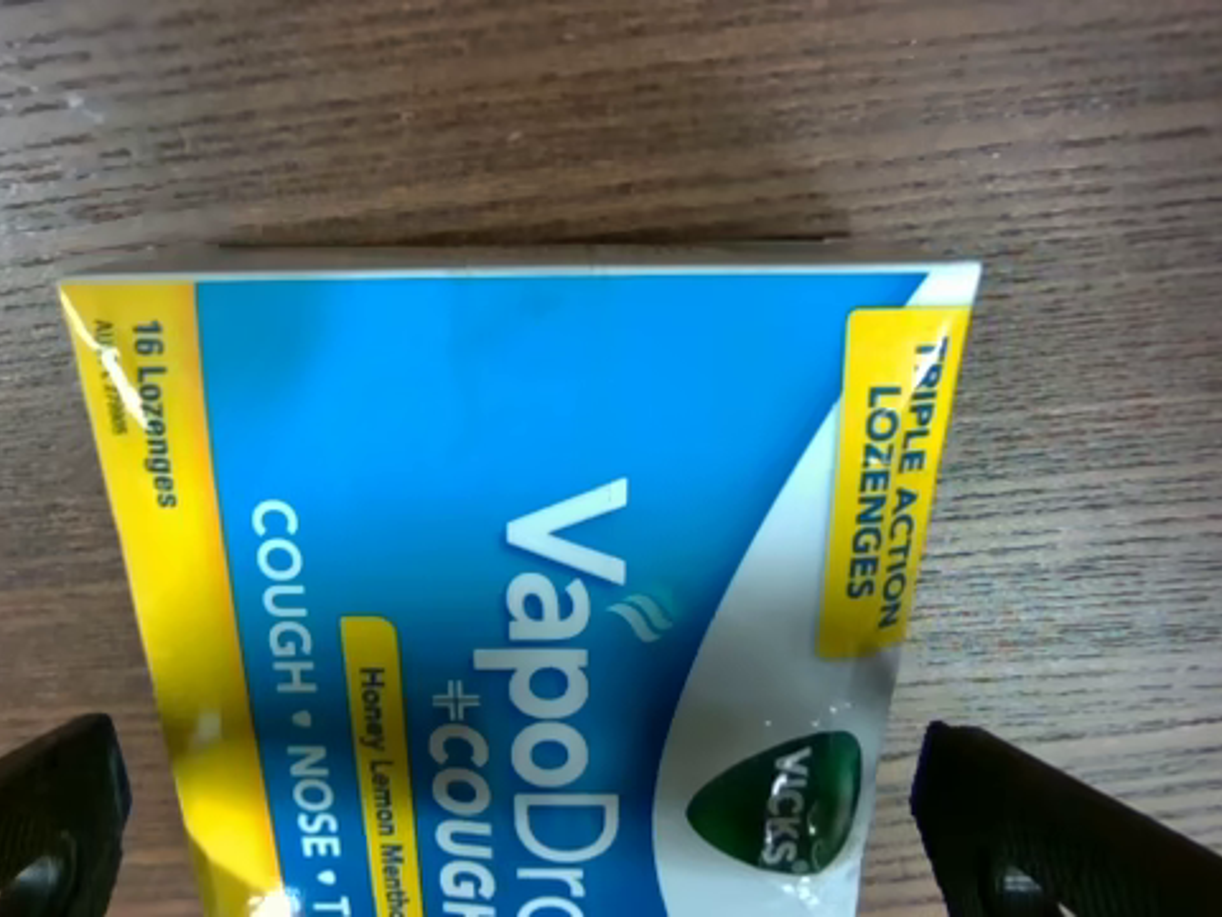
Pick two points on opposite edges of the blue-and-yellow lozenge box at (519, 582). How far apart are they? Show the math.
True span ≈ 7.5 cm
Endpoints: (134, 586), (915, 578)
Span in the image = √((915 - 134)² + (586 - 578)²) = 781 px
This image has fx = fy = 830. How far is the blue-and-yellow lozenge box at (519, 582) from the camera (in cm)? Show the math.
Depth = focal length × true span / span in the image = 830 × 7.5 / 781 = 8.0 cm
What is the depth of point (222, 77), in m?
0.090
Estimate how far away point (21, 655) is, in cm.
11.7
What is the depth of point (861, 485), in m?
0.074
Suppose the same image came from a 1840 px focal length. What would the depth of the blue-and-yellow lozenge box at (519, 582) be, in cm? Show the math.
Depth = focal length × true span / span in the image = 1840 × 7.5 / 781 = 17.7 cm
